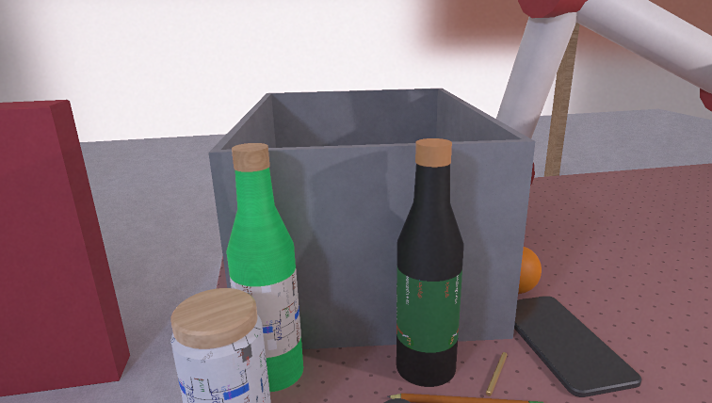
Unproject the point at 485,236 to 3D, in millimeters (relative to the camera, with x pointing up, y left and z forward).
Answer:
(-35, -129, 469)

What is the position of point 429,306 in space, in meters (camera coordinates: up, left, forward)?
(-0.093, -0.065, 0.417)

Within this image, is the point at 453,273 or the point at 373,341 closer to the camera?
the point at 453,273

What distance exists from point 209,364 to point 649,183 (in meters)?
0.987

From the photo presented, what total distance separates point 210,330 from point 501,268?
0.296 meters

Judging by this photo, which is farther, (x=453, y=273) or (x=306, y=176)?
(x=306, y=176)

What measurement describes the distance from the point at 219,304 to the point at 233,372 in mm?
50

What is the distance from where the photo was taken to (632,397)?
429mm

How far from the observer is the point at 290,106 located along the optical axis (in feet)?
2.629

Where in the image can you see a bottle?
[429,273]

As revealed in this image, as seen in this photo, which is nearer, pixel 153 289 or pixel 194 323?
pixel 194 323

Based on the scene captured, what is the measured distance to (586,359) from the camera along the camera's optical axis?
467 millimetres

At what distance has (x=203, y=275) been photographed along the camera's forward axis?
2121mm

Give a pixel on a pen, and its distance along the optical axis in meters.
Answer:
(471, 401), 0.421 meters

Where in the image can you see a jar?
(221, 362)

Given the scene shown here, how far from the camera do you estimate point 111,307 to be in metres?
1.477

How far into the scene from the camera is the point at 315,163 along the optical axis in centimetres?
43.4

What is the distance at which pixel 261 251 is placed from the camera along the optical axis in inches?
15.74

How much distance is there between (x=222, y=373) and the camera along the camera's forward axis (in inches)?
13.13

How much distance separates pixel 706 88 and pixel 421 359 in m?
0.500
